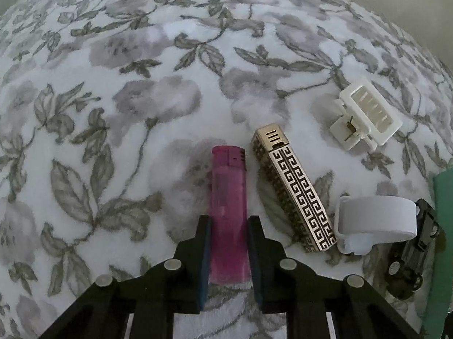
False or true: from the camera, it is false that the black toy car is right of the translucent magenta plastic tube? False.
Would it be wrong to say the black toy car is in the left half of the picture? Yes.
Scanning this image left to right, as in English, would you reach the floral cloth near [81, 121] before or after the centre? Before.
